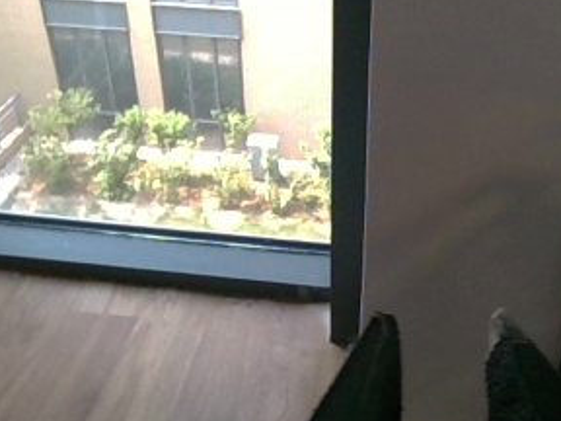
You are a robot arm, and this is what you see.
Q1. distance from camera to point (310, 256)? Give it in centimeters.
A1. About 120.6 cm from the camera.

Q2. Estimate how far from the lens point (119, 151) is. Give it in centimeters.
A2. 118.4 cm or so.

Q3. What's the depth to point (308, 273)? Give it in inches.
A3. Approximately 46.3 in.

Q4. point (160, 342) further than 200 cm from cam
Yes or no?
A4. No

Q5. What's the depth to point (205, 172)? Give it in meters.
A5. About 1.164 m from the camera.

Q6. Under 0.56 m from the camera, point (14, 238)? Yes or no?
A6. No

